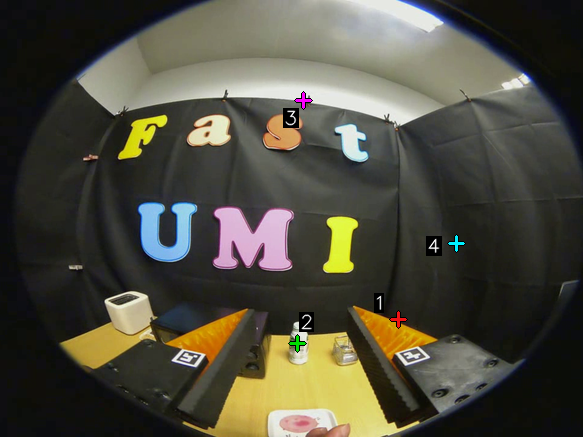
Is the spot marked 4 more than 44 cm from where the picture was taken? yes
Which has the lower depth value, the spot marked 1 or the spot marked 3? the spot marked 1
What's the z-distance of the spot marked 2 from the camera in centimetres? 48.0 cm
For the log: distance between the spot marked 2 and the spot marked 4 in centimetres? 77.5 cm
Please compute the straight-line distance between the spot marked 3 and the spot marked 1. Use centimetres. 153.6 cm
